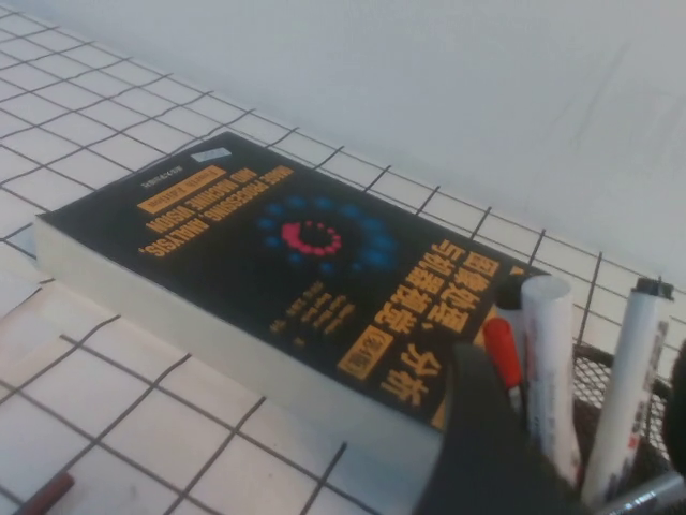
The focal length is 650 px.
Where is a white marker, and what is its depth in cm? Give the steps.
Pixel: (549, 344)
Edges: (527, 381), (572, 379)
Span in pixels = sqrt((572 - 527)^2 + (381 - 379)^2) = 45 px
Actual span: about 1.5 cm
Distance from the camera = focal length * actual span / span in pixels = 650 * 1.5 / 45 = 21.7 cm
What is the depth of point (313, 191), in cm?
45.0
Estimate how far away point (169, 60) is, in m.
0.650
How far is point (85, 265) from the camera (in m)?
0.353
